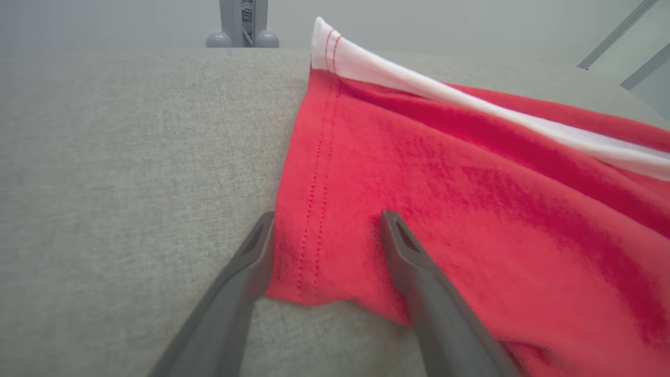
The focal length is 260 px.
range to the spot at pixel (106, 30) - 33 centimeters
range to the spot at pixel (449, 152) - 12 centimeters
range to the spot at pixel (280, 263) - 9 centimeters
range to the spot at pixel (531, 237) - 11 centimeters
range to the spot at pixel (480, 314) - 8 centimeters
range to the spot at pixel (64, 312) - 7 centimeters
